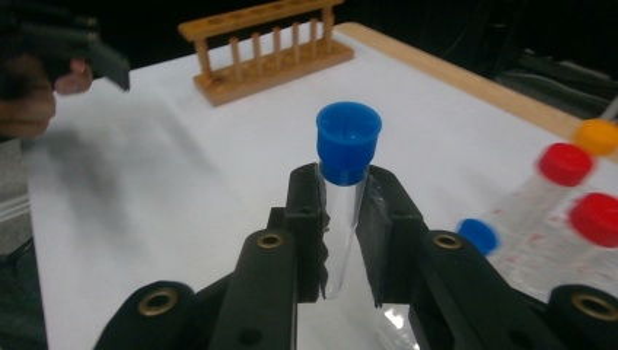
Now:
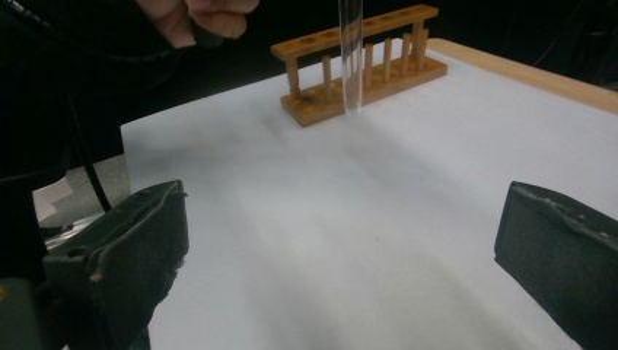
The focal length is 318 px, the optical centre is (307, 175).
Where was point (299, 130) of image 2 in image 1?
[211, 109]
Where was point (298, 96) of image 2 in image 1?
[210, 76]
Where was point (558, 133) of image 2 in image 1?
[434, 114]
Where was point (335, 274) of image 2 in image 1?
[232, 240]
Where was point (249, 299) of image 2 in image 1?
[151, 266]
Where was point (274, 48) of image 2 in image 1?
[181, 28]
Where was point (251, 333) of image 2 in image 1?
hidden
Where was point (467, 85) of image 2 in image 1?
[369, 69]
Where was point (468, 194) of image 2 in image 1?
hidden
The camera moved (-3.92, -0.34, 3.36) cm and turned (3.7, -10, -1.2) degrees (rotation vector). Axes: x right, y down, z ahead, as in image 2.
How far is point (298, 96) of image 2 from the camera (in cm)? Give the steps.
In image 1: (210, 76)
Lens distortion: small
Without the rotation = (210, 76) rotated by (-3.7, 10, 1.2) degrees = (271, 100)
Parallax in x = 271 - 298 = -27 px
Pixels from centre = 271 - 307 = -36 px
Depth = (focal length * move right - pixels from centre * move ahead) / parallax = (318 * (-3.92) - (-36) * 3.36) / (-27) = (-1246.56 - (-120.96)) / (-27) = -1125.6 / (-27) = 41.7 cm
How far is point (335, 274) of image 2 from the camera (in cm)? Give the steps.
In image 1: (232, 240)
Lens distortion: small
Without the rotation = (232, 240) rotated by (-3.7, 10, 1.2) degrees = (287, 259)
Parallax in x = 287 - 335 = -48 px
Pixels from centre = 287 - 307 = -20 px
Depth = (focal length * move right - pixels from centre * move ahead) / parallax = (318 * (-3.92) - (-20) * 3.36) / (-48) = (-1246.56 - (-67.2)) / (-48) = -1179.36 / (-48) = 24.6 cm
